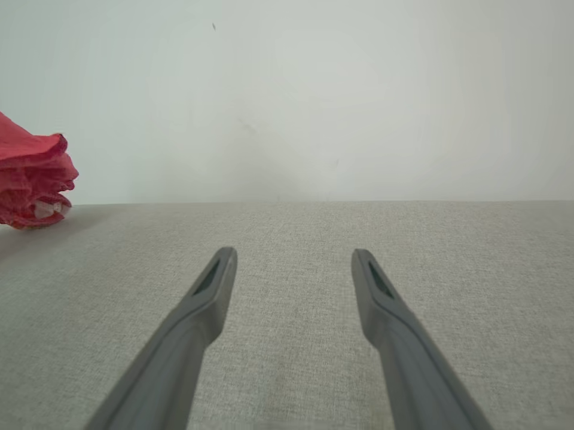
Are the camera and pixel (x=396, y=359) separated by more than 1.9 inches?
yes

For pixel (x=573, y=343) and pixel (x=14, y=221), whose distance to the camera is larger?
pixel (x=14, y=221)

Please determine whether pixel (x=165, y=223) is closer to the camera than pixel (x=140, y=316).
no

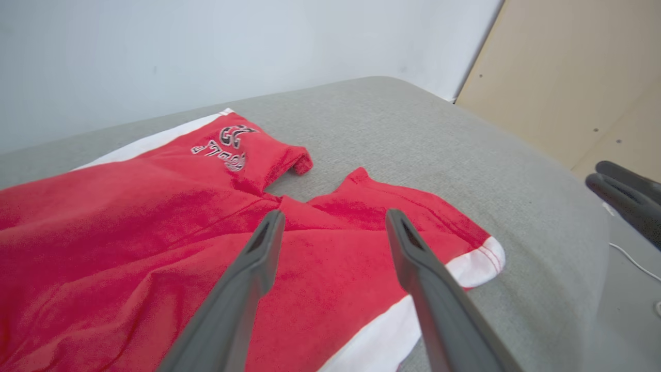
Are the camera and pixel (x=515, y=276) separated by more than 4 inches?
yes

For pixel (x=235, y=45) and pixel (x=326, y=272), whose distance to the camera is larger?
pixel (x=235, y=45)

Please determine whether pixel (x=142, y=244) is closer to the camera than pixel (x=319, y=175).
yes

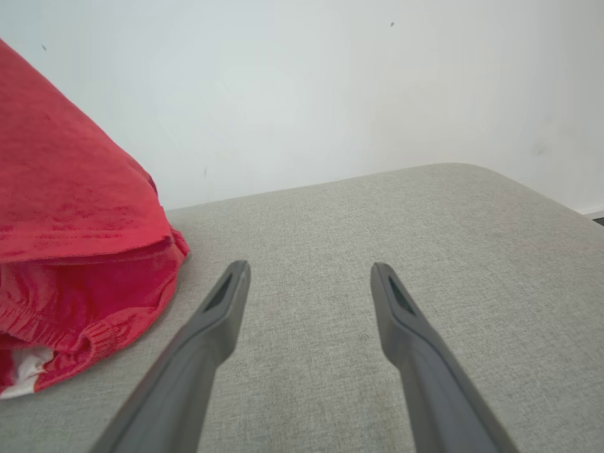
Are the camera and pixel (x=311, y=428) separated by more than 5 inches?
yes

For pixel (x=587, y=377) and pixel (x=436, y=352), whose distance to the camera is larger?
pixel (x=587, y=377)

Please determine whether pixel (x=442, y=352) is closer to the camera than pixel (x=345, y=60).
yes

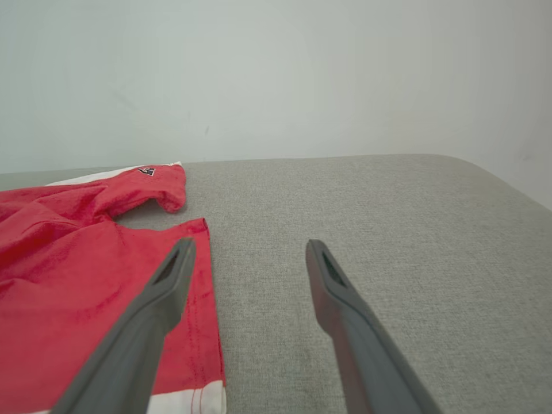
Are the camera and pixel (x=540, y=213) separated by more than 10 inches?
yes

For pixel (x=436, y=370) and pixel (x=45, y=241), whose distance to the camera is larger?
pixel (x=45, y=241)

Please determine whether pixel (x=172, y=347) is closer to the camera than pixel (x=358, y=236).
yes

